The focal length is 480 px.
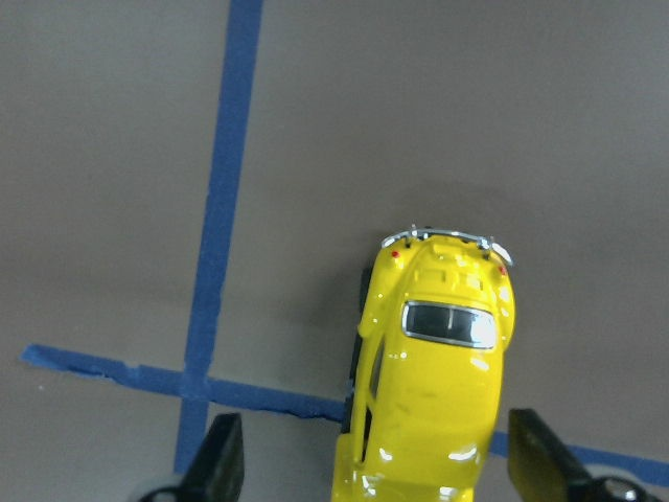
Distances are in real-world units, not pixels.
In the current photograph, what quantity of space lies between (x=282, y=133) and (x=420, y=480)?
117 millimetres

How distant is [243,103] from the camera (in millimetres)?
159

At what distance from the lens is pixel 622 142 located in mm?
158

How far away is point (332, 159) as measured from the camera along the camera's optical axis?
0.162m

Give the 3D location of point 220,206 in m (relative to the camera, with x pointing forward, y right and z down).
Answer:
(0.166, -0.041, -0.014)

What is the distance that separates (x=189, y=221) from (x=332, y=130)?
0.058 metres

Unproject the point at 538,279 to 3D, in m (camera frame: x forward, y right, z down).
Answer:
(0.168, 0.069, 0.011)

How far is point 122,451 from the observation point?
0.608ft

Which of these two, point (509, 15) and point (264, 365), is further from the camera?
point (264, 365)

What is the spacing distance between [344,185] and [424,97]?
0.039m

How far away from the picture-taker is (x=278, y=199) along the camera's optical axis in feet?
0.541

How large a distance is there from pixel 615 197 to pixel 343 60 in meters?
0.101

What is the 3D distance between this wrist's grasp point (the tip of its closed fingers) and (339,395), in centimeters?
2.3

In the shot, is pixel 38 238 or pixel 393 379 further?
pixel 38 238

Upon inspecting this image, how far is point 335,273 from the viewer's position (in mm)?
170

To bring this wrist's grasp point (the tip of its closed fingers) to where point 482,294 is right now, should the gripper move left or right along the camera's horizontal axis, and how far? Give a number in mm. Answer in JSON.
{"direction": "right", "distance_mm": 31}

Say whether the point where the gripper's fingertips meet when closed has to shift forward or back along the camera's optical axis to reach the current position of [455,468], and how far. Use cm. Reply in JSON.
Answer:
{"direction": "back", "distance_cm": 1.8}

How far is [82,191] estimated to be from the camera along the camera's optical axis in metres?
0.166

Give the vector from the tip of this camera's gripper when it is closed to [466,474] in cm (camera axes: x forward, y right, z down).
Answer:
(-1.7, 2.6, 0.7)

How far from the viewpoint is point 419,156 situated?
0.528ft

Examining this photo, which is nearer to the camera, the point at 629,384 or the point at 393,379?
the point at 393,379

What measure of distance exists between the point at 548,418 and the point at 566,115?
0.353 feet

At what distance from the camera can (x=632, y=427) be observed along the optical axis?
0.177m

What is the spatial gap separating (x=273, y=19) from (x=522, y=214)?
10.4cm

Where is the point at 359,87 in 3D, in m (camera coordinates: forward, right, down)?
(0.157, 0.006, -0.052)
